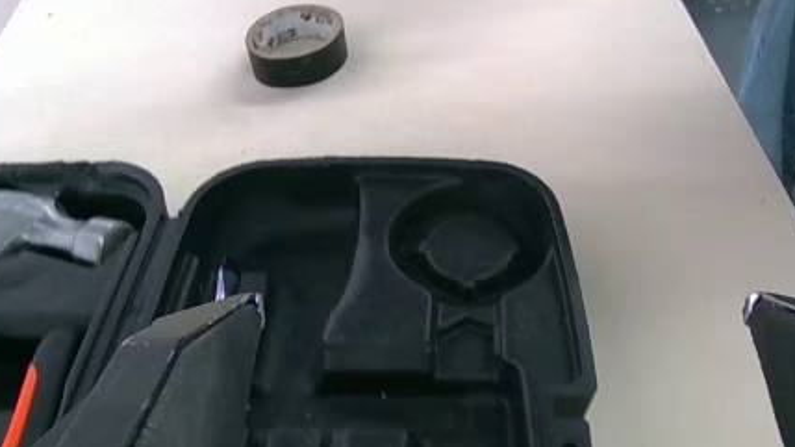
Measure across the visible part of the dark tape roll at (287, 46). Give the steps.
Real size ≈ 4.9 cm
Endpoints: (248, 52), (345, 39)
Size in pixels = sqrt((345 - 248)^2 + (52 - 39)^2) = 98 px
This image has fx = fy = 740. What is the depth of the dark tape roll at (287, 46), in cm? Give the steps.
Depth = focal length * real size / size in pixels = 740 * 4.9 / 98 = 37.0 cm
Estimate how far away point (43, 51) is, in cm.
40.1
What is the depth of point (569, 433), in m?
0.200
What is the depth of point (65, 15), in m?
0.427
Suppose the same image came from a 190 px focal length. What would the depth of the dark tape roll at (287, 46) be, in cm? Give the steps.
Depth = focal length * real size / size in pixels = 190 * 4.9 / 98 = 9.5 cm
